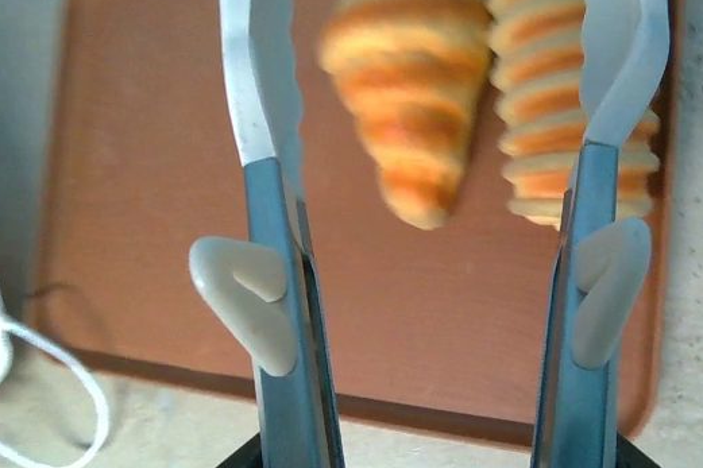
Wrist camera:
1. Point to the croissant, then give the depth in millimeters.
x=405, y=80, 228 mm
2. How far across, left or right, is the ridged loaf @ x=543, y=99 from the jaws?
right by 42 mm
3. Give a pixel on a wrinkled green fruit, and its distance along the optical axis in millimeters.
wrinkled green fruit not found
